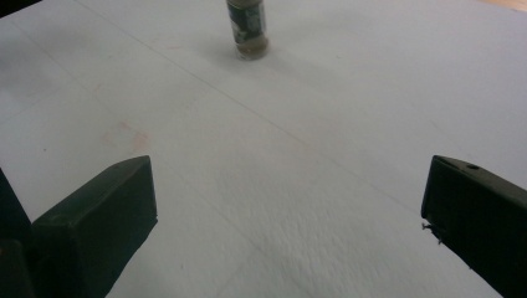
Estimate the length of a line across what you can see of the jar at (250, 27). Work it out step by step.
Physical size ≈ 3.6 cm
Edge pixels: (233, 29), (265, 26)
Apparent size = √((265 - 233)² + (29 - 26)²) = 32 px
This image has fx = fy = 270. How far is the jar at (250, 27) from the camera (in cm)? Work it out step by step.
Depth = focal length × physical size / apparent size = 270 × 3.6 / 32 = 30.4 cm
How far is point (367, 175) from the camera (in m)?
0.216
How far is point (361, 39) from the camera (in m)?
0.315
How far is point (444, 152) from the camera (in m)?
0.220
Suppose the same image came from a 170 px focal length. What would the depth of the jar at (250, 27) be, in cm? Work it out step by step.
Depth = focal length × physical size / apparent size = 170 × 3.6 / 32 = 19.1 cm
